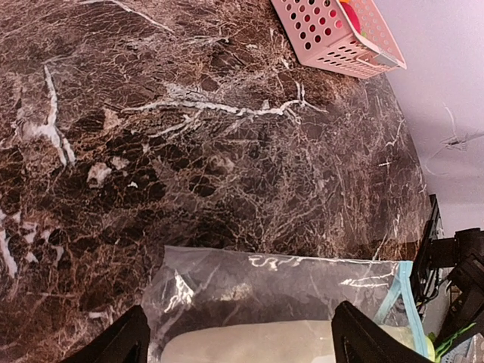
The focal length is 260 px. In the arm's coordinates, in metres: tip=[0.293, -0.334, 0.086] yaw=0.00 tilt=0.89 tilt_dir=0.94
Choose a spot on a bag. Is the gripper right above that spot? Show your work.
Bag: at (265, 287)
Where the gripper would land: (173, 293)
Error right in the picture ≈ 0.074 m
Error up in the picture ≈ -0.002 m
Picture right, in the arm's axes = (cos(yaw), sin(yaw)) = (cos(0.00), sin(0.00)) = (1.000, 0.000)
Picture up, in the arm's axes = (-sin(yaw), cos(yaw)) = (0.000, 1.000)
Move = error right · picture right + error up · picture up = 0.074 · (1.000, 0.000) + (-0.002) · (0.000, 1.000) = (0.074, -0.002) m
Goal = tip + move = (0.293, -0.334) + (0.074, -0.002) = (0.367, -0.336) m
Length of the move = √(0.074² + (-0.002)²) = 0.074 m
Lined up (within 0.02 m)? 0.074 ≥ 0.02, so no
